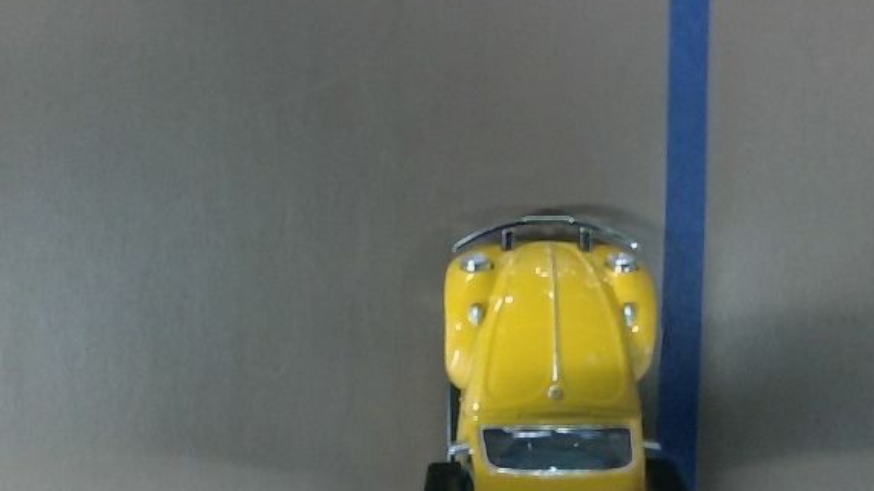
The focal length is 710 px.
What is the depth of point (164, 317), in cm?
17.1
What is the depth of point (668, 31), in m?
0.173
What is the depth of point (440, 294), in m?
0.175
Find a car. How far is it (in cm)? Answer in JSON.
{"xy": [553, 317], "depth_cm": 14.4}
